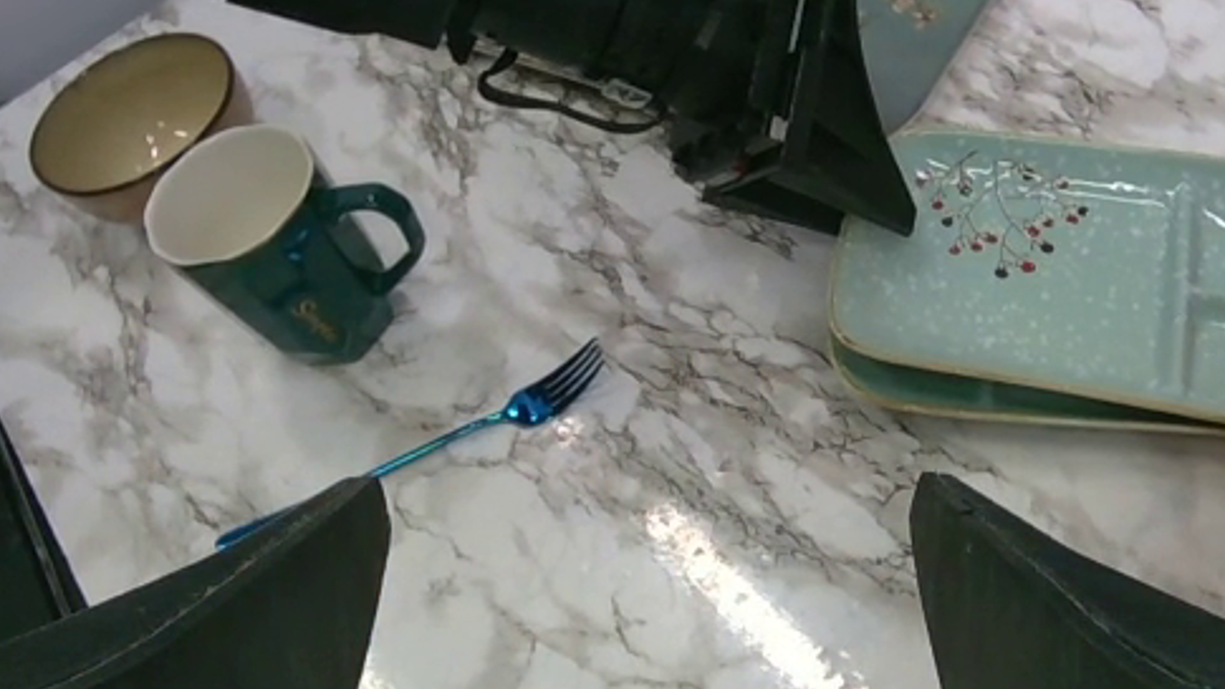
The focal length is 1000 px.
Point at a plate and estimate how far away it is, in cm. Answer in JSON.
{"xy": [1188, 286], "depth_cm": 42.4}
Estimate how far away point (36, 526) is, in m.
0.520
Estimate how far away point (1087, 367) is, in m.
0.414
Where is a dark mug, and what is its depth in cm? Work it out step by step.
Position in the image: (243, 218)
Edges: (237, 317), (320, 169)
Span in the image = sqrt((320 - 237)**2 + (317 - 169)**2) = 170 px
True span ~ 8.2 cm
Distance = focal length * true span / span in the image = 1000 * 8.2 / 170 = 48.2 cm
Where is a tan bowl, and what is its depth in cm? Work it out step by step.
Position in the image: (165, 92)
Edges: (59, 193), (218, 49)
Span in the image = sqrt((218 - 59)**2 + (193 - 49)**2) = 215 px
True span ~ 12.6 cm
Distance = focal length * true span / span in the image = 1000 * 12.6 / 215 = 58.6 cm
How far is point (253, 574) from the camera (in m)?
0.105
